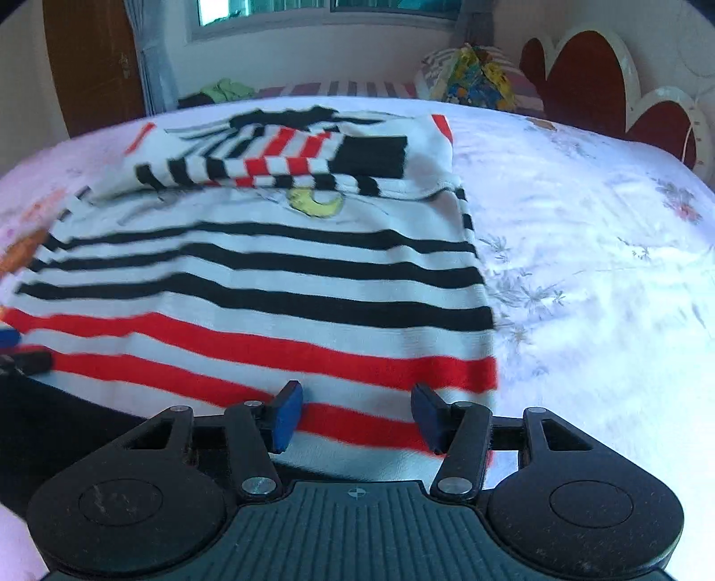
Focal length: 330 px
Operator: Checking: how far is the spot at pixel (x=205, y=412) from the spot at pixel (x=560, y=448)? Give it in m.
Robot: 0.150 m
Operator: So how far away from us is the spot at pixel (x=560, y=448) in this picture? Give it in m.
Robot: 0.071 m
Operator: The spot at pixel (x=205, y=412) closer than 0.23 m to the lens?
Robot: yes
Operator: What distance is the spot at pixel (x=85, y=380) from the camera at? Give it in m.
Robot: 0.155 m
